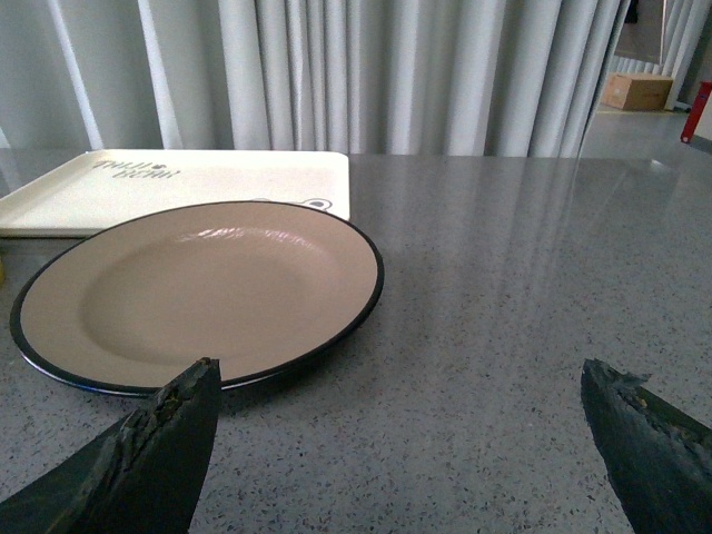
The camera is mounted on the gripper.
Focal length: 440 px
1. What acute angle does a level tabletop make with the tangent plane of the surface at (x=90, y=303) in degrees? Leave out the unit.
44
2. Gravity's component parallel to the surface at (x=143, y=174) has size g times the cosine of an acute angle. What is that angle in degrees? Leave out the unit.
88
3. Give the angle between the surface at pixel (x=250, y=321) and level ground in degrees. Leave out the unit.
5
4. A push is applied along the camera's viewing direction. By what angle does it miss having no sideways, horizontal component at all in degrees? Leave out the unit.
60
